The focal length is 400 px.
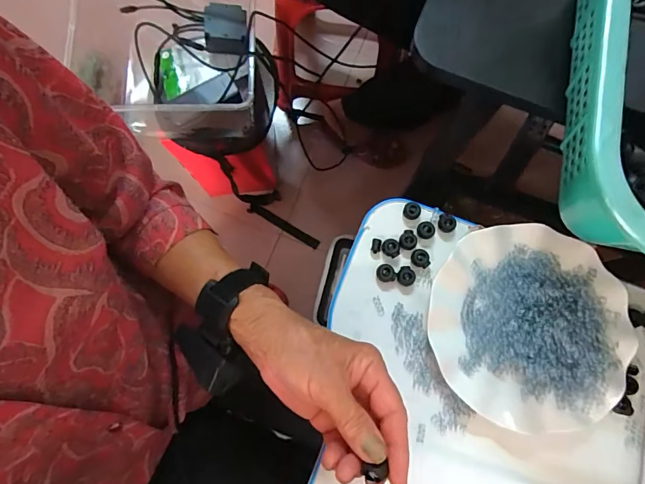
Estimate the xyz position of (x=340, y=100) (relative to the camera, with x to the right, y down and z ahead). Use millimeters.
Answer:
(46, -367, 1024)

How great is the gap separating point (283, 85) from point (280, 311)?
0.914 m

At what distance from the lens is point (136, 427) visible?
369 millimetres

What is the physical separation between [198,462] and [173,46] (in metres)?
0.742

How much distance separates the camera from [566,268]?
38.0 cm

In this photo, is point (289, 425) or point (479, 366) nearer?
point (479, 366)

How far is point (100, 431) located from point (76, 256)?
174mm

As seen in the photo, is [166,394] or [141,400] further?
[166,394]

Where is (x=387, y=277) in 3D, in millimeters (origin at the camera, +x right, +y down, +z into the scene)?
(64, 34, 388)

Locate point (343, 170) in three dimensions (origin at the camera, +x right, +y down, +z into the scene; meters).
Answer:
(0.060, -0.205, 1.129)

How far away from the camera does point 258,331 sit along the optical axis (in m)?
0.306

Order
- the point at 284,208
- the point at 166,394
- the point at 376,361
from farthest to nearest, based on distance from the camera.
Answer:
1. the point at 284,208
2. the point at 166,394
3. the point at 376,361

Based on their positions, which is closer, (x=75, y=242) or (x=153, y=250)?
(x=75, y=242)

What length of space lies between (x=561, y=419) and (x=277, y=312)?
27.2cm

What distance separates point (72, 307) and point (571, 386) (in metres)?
0.408

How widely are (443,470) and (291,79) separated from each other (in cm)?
95.4

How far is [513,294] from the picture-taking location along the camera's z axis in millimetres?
373

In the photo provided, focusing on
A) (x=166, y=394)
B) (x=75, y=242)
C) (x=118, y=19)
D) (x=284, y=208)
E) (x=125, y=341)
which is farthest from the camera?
(x=284, y=208)

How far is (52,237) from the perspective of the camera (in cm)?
24.8

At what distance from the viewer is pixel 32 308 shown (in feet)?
0.803

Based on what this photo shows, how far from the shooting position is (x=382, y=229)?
0.403 meters

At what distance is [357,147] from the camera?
3.573ft

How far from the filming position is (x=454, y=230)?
1.335 feet
